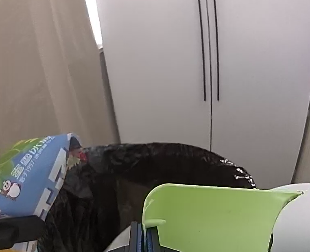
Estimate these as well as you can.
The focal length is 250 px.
Q: The bin at (158, 165) from the white wardrobe at (203, 20), distance?
A: 87 cm
Q: between the bin at (158, 165) and the surface at (151, 243) which is further from camera
A: The bin at (158, 165)
Q: checking depth order, the surface at (152, 84) or the surface at (77, 171) nearer the camera?
A: The surface at (77, 171)
Q: how far behind the surface at (111, 190), depth-wise, is the surface at (104, 142)?
A: 89 cm
Q: Judging by depth only, is the white wardrobe at (203, 20) nearer to the viewer than the surface at (7, 176)? Reply YES or NO.
A: NO
